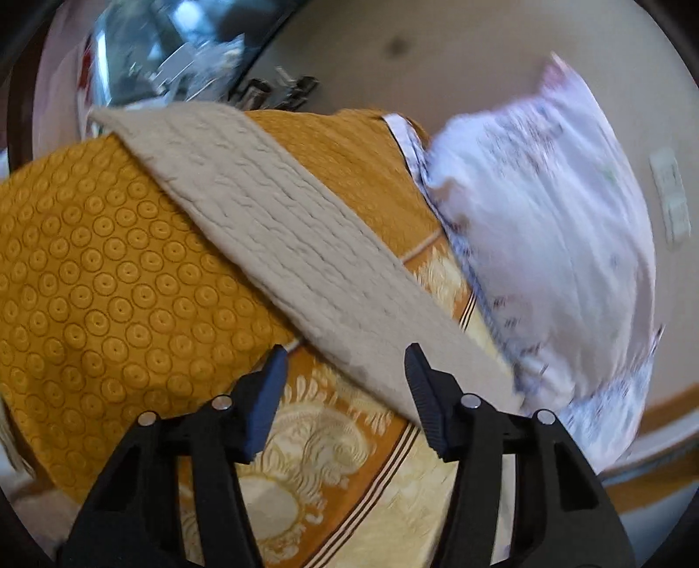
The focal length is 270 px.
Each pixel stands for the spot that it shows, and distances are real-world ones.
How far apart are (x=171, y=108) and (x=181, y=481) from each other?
19.2cm

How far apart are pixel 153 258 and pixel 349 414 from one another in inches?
4.97

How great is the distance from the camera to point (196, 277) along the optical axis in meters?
0.10

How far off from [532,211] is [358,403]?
29.2 centimetres

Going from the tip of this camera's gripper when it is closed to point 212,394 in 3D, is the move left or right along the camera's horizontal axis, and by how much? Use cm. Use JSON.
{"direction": "left", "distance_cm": 5.5}

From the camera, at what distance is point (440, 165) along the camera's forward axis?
0.31 m

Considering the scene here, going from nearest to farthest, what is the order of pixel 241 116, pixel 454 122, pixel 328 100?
pixel 241 116 < pixel 454 122 < pixel 328 100

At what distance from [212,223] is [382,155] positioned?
0.23 meters

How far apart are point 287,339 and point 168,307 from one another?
5.9 cm

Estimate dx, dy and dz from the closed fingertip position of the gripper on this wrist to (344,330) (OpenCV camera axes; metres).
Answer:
(-0.002, -0.010, 0.015)

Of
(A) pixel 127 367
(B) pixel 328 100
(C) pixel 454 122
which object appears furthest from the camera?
(B) pixel 328 100

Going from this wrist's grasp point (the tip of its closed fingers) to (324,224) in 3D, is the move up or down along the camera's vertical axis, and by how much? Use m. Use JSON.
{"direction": "up", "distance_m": 0.073}

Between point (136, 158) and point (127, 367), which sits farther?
point (136, 158)

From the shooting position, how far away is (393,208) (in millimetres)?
254

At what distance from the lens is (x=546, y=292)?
27.8 centimetres

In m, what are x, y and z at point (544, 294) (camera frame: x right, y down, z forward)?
(0.255, 0.011, 0.281)

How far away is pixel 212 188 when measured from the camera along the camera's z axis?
115mm

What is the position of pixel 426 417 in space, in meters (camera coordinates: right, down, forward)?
(0.028, 0.048, 0.086)

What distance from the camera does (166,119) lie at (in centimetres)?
10.5

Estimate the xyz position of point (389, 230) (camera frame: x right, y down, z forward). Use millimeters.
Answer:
(37, -49, 231)

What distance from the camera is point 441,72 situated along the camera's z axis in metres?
0.34

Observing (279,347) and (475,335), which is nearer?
(279,347)

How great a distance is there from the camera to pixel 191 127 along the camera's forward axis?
0.12 meters

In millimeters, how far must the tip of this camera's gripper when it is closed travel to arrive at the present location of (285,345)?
31

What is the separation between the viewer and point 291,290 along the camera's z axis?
12.9 centimetres

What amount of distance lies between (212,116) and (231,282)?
0.360 ft

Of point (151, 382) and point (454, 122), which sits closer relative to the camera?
point (151, 382)
